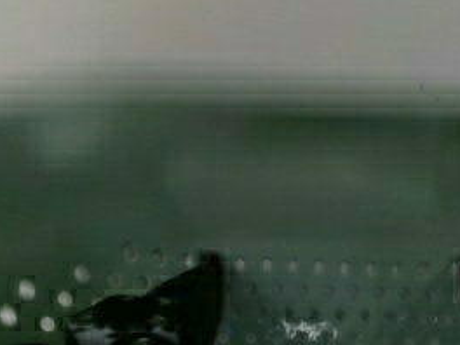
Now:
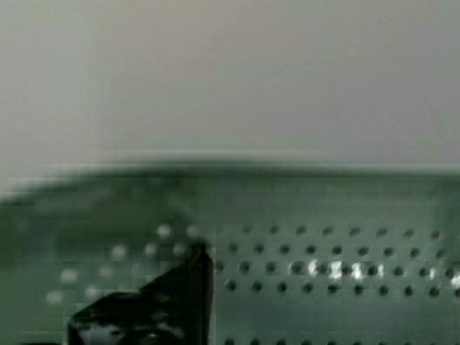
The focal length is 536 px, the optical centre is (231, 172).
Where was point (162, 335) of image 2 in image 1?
on the gripper
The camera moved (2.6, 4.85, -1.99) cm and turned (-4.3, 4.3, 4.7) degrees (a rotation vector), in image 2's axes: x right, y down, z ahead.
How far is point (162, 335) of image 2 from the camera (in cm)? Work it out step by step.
Same point in image 1: it moves with the camera, so can't triangulate
Depth by eye ≈ 10.1 cm
